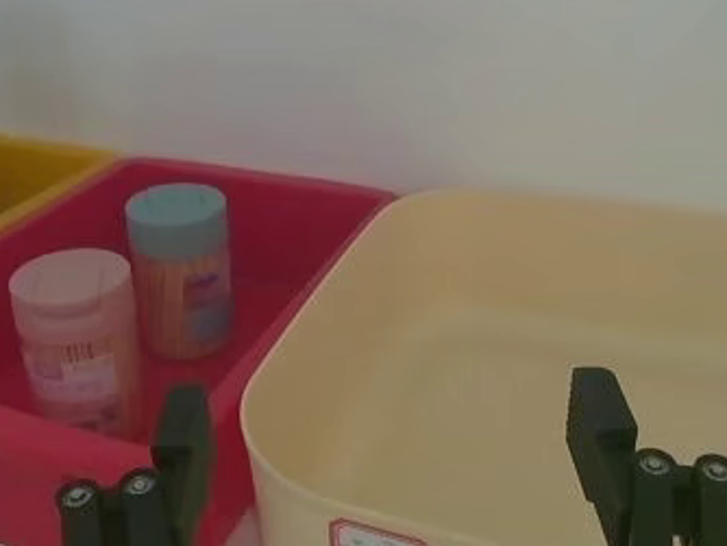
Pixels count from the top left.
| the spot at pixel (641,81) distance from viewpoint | 41.0 centimeters |
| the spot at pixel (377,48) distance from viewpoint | 44.9 centimeters |
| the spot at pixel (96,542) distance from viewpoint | 14.2 centimeters |
